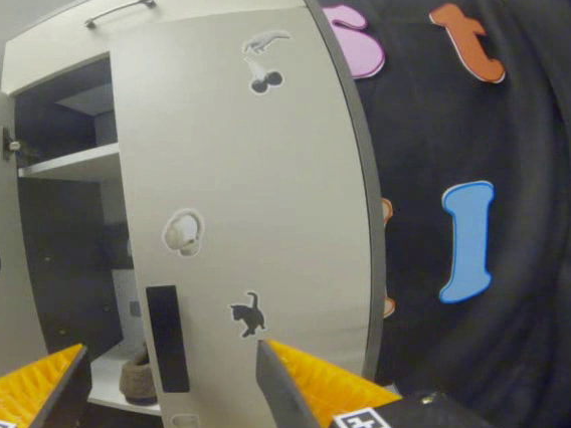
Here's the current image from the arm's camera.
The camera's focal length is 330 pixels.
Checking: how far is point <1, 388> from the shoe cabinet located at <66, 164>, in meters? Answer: Roughly 0.411 m.
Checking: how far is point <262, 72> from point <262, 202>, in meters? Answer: Roughly 0.159 m.
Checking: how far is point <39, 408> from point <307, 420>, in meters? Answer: Roughly 0.090 m.
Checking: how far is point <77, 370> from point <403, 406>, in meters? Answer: Roughly 0.129 m.
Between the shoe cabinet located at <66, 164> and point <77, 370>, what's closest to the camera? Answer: Point <77, 370>, by the look of it.
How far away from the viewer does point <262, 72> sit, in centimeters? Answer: Close to 32.3 cm.
